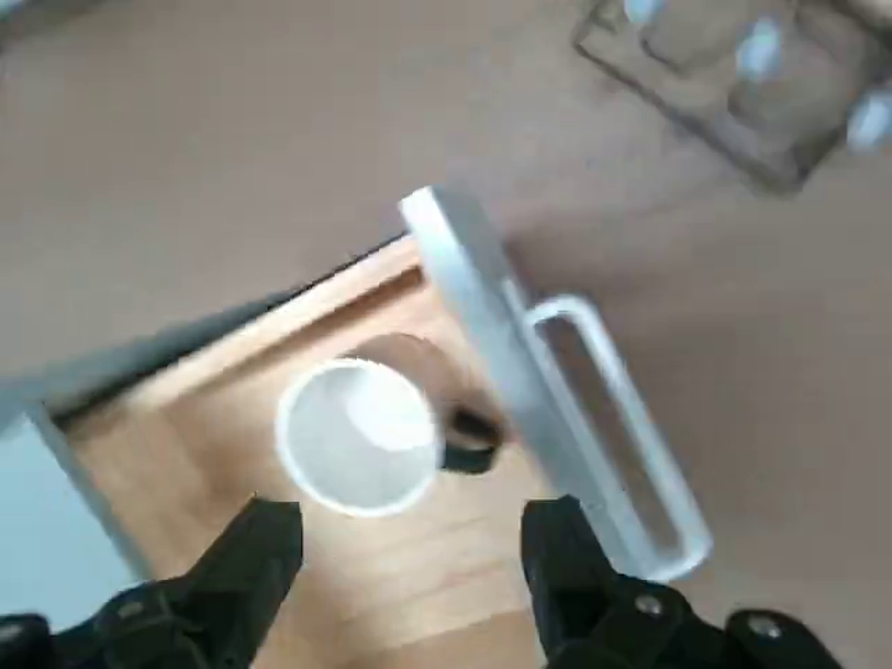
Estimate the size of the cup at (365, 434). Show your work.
Real size ≈ 12.1 cm
Opposite edges: (287, 472), (461, 389)
Size in pixels = √((461 - 287)² + (472 - 389)²) = 193 px
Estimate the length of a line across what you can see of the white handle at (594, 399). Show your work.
Real size ≈ 16.4 cm
Opposite edges: (545, 300), (682, 574)
Size in pixels = √((682 - 545)² + (574 - 300)²) = 306 px
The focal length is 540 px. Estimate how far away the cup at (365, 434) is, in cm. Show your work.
Depth = focal length × real size / size in pixels = 540 × 12.1 / 193 = 33.9 cm
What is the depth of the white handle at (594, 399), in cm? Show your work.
Depth = focal length × real size / size in pixels = 540 × 16.4 / 306 = 28.9 cm
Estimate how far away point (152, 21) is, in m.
0.530
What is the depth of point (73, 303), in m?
0.629
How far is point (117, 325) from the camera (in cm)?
62.5
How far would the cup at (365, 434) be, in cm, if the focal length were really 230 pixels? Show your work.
Depth = focal length × real size / size in pixels = 230 × 12.1 / 193 = 14.4 cm
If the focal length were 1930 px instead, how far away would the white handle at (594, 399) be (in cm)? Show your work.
Depth = focal length × real size / size in pixels = 1930 × 16.4 / 306 = 103.4 cm
